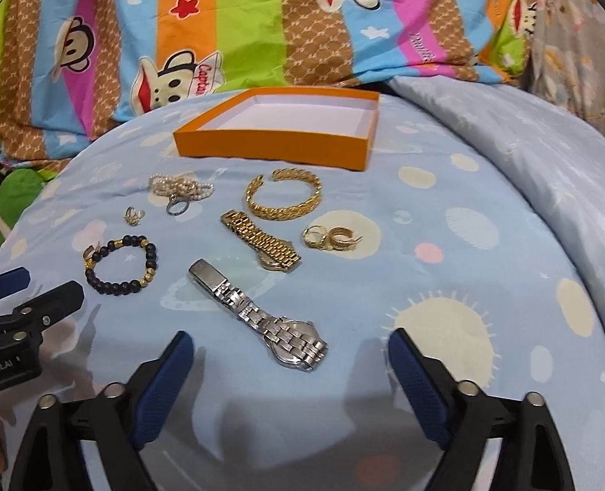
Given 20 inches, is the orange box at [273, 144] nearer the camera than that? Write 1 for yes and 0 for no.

1

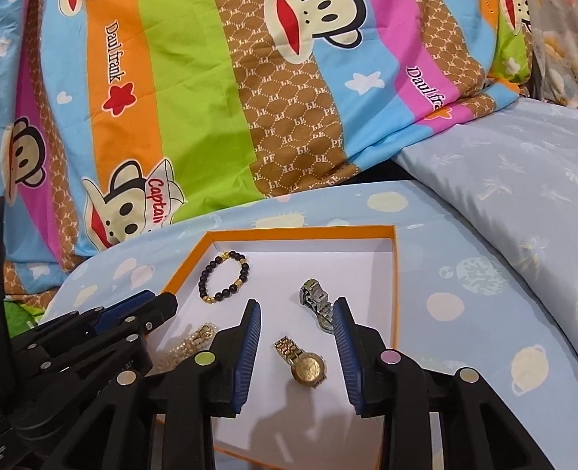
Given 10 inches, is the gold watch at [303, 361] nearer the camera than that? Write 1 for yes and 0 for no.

1

